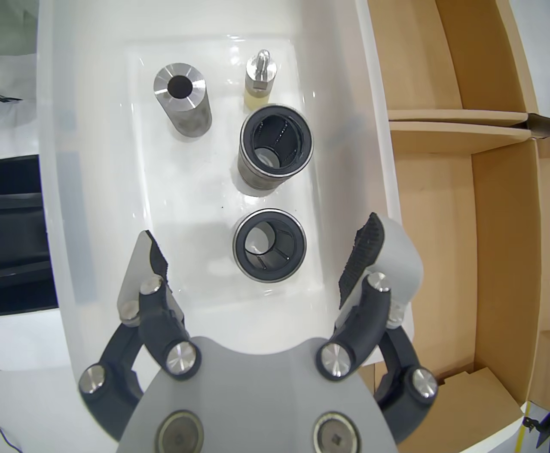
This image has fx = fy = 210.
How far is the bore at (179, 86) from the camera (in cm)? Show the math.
True size ≈ 1.8 cm
Edge pixels: (171, 95), (188, 78)
Size in pixels = √((188 − 171)² + (95 − 78)²) = 24 px
Depth = focal length × true size ÷ size in pixels = 210 × 1.8 ÷ 24 = 15.8 cm
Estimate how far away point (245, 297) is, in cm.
20.9
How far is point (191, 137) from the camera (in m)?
0.200
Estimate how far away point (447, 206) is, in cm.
24.3
